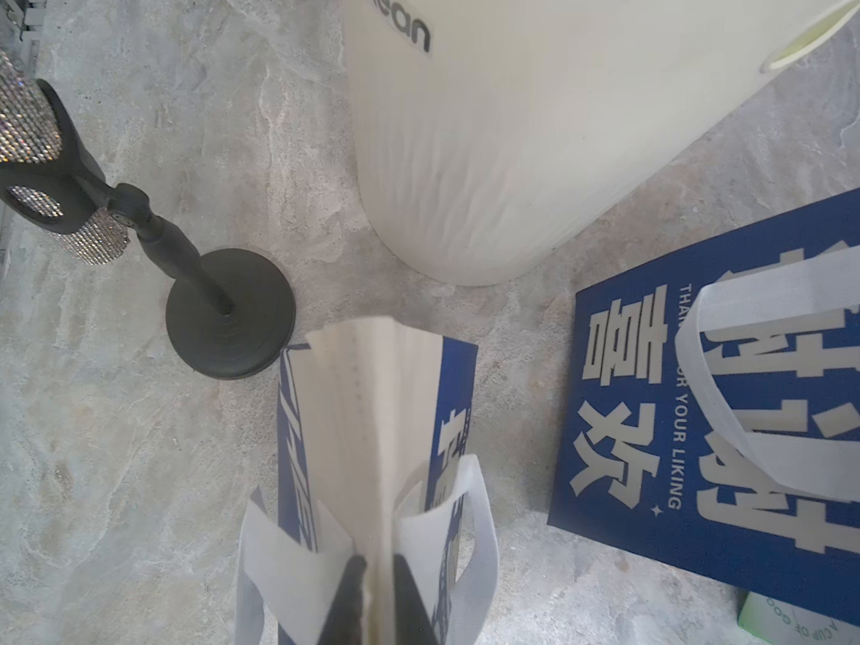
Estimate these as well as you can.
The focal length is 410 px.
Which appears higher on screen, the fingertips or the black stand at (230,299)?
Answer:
The black stand at (230,299) is higher in the shot.
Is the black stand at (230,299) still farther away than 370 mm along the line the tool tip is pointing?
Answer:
Nope.
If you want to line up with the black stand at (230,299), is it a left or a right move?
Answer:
To center on the black stand at (230,299), the arm must translate left.
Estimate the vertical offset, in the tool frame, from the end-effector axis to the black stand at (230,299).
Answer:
The up/down offset of the black stand at (230,299) from the tool axis, in the tool frame, is 42 mm down.
